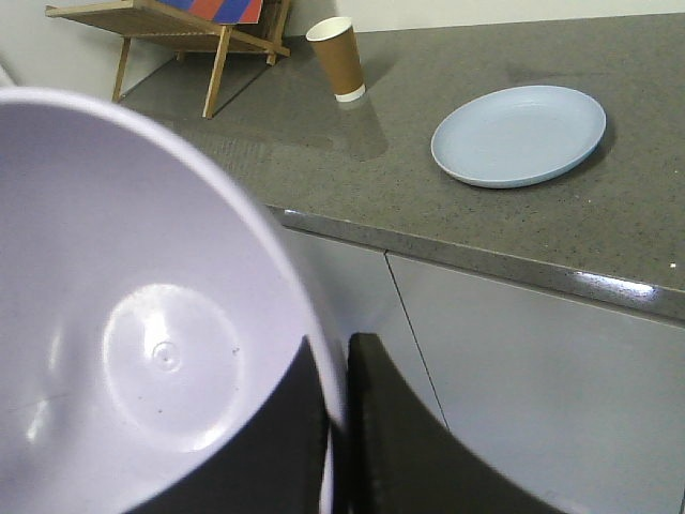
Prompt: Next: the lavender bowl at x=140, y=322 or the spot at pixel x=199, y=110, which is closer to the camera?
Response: Comparing how far the lavender bowl at x=140, y=322 and the spot at pixel x=199, y=110 are from the camera, the nearer is the lavender bowl at x=140, y=322.

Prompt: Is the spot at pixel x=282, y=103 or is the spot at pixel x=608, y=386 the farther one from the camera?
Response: From the camera's viewpoint, the farther of the spot at pixel x=282, y=103 and the spot at pixel x=608, y=386 is the spot at pixel x=282, y=103.

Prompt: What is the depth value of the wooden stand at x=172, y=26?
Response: The wooden stand at x=172, y=26 has a depth from the camera of 1142 millimeters.

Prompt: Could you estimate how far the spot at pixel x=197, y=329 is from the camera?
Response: From the viewpoint of this photo, the spot at pixel x=197, y=329 is 157 millimeters away.

